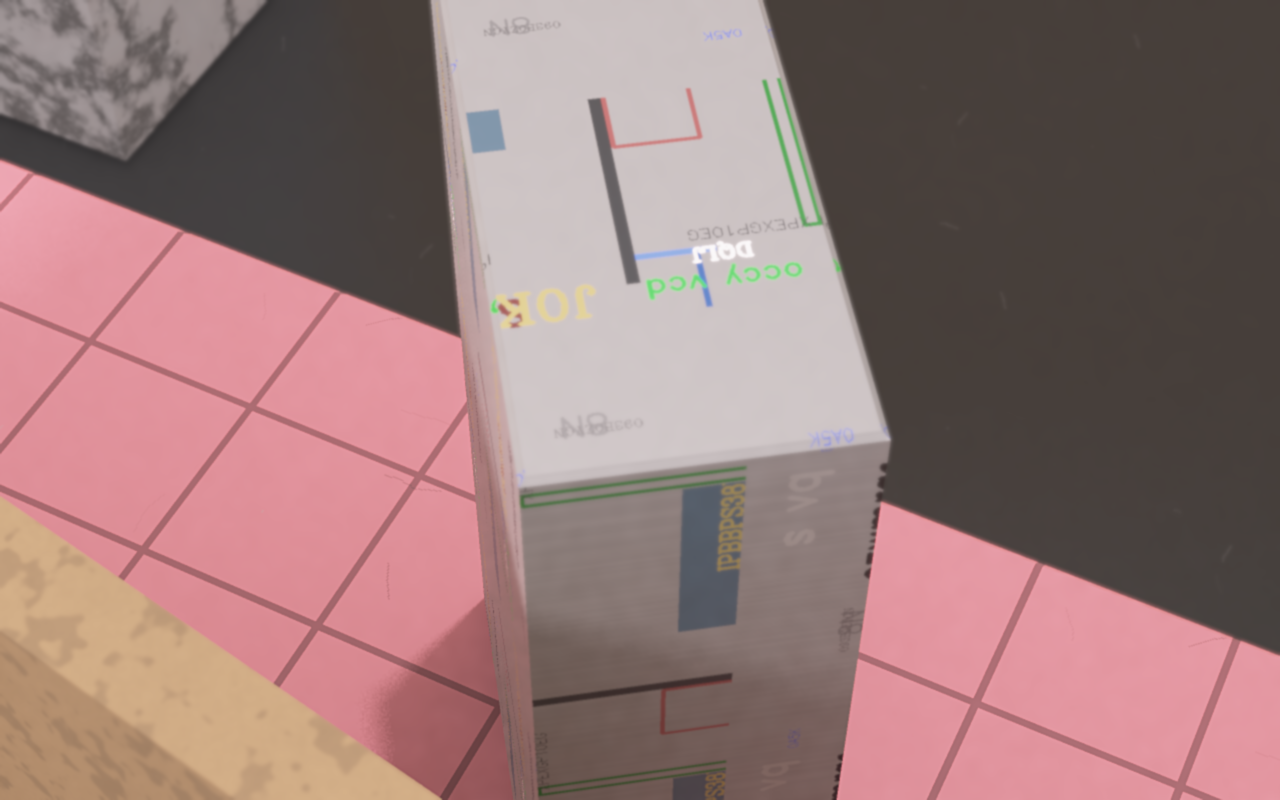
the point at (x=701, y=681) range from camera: 26.0 cm.
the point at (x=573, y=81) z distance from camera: 26.0 cm.
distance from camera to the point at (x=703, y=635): 25.3 cm.
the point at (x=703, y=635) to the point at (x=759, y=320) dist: 3.8 cm.
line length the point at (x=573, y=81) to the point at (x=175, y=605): 18.5 cm.
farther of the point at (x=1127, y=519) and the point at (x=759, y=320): The point at (x=1127, y=519).
